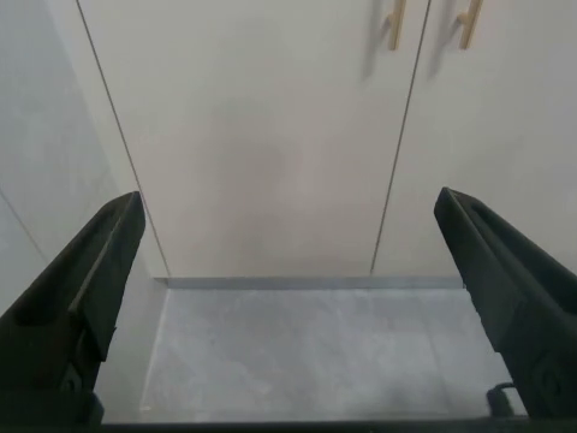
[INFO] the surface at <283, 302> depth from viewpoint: 87 cm.
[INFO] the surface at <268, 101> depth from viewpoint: 53 cm.
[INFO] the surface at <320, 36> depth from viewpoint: 47 cm.
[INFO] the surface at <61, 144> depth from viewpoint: 47 cm.
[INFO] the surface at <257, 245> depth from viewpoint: 72 cm.
